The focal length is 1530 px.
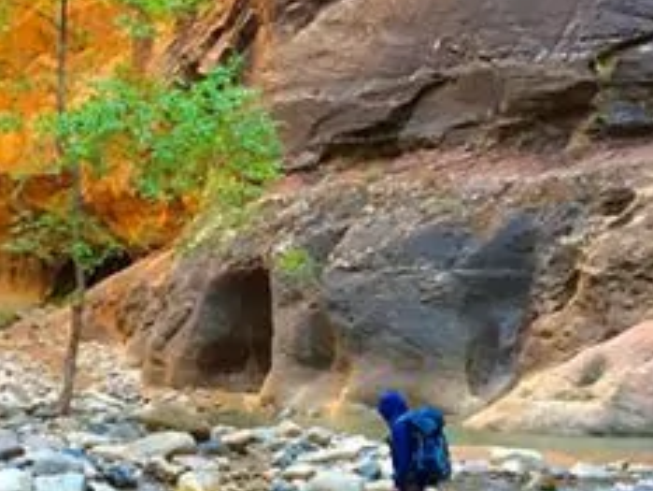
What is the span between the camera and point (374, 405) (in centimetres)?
2248

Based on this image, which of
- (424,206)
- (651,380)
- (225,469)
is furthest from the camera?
(424,206)

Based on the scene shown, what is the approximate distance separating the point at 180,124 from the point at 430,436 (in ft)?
28.5

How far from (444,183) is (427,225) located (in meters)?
1.50

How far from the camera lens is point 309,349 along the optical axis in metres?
24.6

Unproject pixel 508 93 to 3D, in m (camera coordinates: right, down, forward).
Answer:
(3.16, -2.65, 27.05)

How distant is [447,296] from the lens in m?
23.3

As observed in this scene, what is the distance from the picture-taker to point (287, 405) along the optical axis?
23.8 m

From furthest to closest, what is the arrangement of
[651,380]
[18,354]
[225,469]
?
[18,354] → [651,380] → [225,469]

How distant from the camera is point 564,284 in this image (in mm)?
23050

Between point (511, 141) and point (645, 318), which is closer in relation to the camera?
point (645, 318)

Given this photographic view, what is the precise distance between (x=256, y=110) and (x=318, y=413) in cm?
457

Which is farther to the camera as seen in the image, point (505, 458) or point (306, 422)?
point (306, 422)

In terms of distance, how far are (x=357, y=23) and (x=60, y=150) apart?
1186 centimetres

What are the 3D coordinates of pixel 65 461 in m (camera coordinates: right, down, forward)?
(-2.25, 1.86, 13.14)

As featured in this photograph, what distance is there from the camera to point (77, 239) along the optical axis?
1878cm

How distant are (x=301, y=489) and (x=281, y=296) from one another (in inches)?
449

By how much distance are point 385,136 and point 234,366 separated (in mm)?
5029

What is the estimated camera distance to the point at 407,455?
36.0 ft

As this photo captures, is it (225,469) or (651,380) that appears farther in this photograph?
(651,380)

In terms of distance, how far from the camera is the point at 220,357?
1076 inches

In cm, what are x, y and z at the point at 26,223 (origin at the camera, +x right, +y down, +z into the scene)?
(-405, -30, 2047)

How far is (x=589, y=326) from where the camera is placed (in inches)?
870
